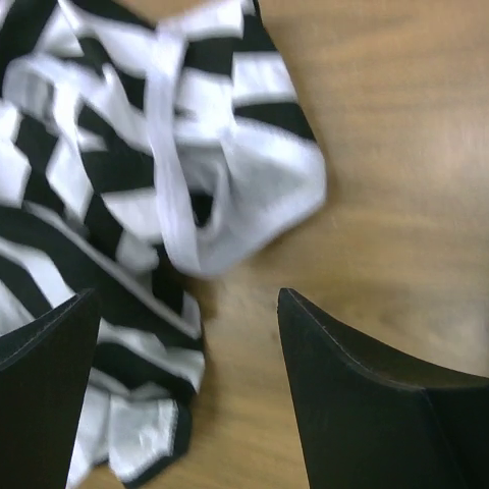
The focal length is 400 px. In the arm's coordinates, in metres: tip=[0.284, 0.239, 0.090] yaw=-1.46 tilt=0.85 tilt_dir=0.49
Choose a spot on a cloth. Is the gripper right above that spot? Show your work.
Cloth: at (104, 147)
Where the gripper would land: (245, 270)
Error right in the picture ~ -0.033 m
Error up in the picture ~ 0.058 m
Picture right, in the arm's axes = (cos(yaw), sin(yaw)) = (cos(-1.46), sin(-1.46)) = (0.111, -0.994)
Picture up, in the arm's axes = (-sin(yaw), cos(yaw)) = (0.994, 0.111)
Move = error right * picture right + error up * picture up = -0.033 * (0.111, -0.994) + 0.058 * (0.994, 0.111) = (0.054, 0.039) m
Goal = tip + move = (0.284, 0.239) + (0.054, 0.039) = (0.338, 0.278) m
Length of the move = sqrt(0.054**2 + 0.039**2) = 0.067 m
Lined up (within 0.02 m)? 0.067 >= 0.02, so no
